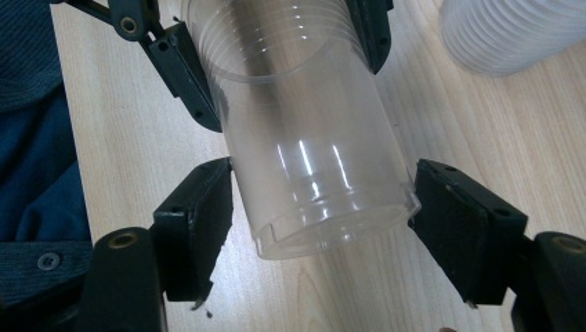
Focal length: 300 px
please estimate depth for the cup at x=311, y=139
The picture puts the cup at x=311, y=139 at a depth of 9.1 cm.
Estimate the real-world distance between the cup at x=311, y=139 and pixel x=225, y=74.
A straight line from the cup at x=311, y=139 to pixel x=225, y=74 would be 3.9 cm long.
How far from the camera would you say pixel x=82, y=201 is?
Pixel x=82, y=201 is at a depth of 22.6 cm.
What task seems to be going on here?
The gripper seems to be picking up or placing a clear plastic cup.
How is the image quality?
Fairly clear, slightly soft and grainy
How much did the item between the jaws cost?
Can't tell from the photo
